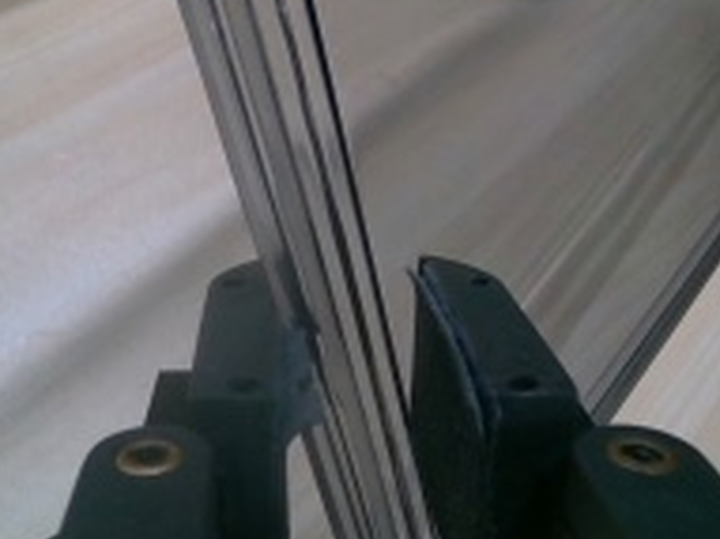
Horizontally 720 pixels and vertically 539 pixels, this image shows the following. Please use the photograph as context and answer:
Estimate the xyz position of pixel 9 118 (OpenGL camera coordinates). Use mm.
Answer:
(-83, 36, -186)

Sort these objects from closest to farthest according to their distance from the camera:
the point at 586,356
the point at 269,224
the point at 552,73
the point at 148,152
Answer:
the point at 269,224 → the point at 148,152 → the point at 586,356 → the point at 552,73

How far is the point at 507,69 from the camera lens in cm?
27.2

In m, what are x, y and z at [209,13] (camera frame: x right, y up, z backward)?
(-0.015, 0.025, -0.078)

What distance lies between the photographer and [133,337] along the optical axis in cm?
17.3

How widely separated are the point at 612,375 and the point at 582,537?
0.532 ft

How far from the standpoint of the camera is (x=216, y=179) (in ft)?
0.67

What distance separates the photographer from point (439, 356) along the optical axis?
0.303ft

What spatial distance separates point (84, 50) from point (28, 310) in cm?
7.6

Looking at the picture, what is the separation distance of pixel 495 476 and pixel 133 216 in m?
0.13

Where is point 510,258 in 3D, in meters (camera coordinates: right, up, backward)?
(0.041, 0.003, -0.234)

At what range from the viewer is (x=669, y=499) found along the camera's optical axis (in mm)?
68

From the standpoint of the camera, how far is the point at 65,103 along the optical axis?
0.639ft

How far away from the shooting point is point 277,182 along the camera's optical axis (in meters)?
0.08

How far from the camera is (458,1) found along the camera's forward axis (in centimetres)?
27.7

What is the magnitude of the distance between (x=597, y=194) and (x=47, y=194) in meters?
0.17

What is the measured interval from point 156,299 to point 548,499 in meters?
0.12

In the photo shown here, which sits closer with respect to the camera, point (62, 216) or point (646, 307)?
point (62, 216)

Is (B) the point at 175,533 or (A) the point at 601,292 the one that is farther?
(A) the point at 601,292

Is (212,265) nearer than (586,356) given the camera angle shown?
Yes

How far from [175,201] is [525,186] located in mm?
109

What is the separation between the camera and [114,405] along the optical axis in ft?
0.54

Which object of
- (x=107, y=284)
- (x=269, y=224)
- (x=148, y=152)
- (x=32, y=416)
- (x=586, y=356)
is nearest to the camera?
(x=269, y=224)
